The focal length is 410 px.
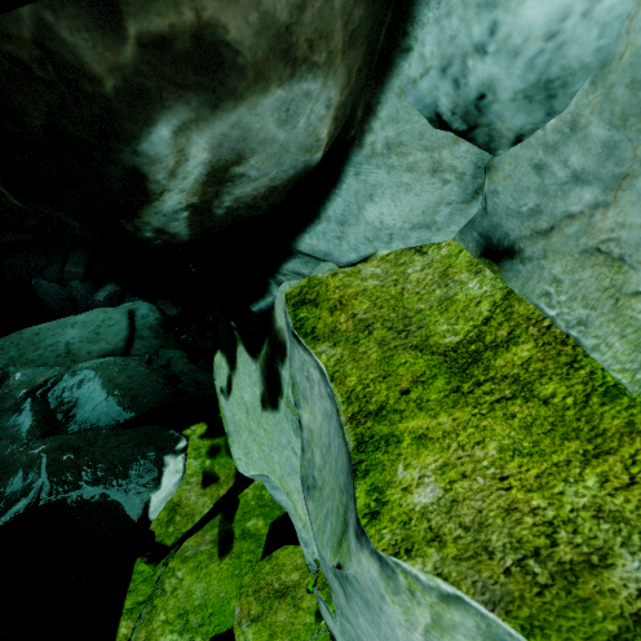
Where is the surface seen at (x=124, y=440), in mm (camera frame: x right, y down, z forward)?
(-3965, 2403, 8079)

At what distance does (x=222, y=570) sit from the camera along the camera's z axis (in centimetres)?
571

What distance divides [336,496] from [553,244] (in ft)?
3.21

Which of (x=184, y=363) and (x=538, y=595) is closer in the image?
(x=538, y=595)

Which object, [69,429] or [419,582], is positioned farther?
[69,429]

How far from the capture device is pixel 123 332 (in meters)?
12.2

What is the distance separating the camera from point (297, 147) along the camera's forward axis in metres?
1.02

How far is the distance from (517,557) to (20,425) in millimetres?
11287

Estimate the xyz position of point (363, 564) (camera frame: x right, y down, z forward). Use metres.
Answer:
(0.10, 0.58, 1.00)

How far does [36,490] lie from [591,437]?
9.29m

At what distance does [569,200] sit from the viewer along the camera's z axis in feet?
3.43

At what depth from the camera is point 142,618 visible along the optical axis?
5453 millimetres

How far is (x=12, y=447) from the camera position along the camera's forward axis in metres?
8.63

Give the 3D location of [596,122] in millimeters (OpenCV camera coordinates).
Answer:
(586, -426, 928)

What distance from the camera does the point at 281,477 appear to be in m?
3.00

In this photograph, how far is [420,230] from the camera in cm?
148

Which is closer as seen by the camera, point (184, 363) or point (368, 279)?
point (368, 279)

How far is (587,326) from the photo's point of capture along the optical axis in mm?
1030

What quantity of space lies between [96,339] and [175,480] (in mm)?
6759

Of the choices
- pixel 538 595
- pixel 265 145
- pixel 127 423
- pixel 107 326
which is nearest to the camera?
pixel 538 595

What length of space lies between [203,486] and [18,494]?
3.65 metres

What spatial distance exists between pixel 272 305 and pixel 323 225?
1102 mm

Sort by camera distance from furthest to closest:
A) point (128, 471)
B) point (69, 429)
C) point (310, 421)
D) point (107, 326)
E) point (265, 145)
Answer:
1. point (107, 326)
2. point (69, 429)
3. point (128, 471)
4. point (310, 421)
5. point (265, 145)
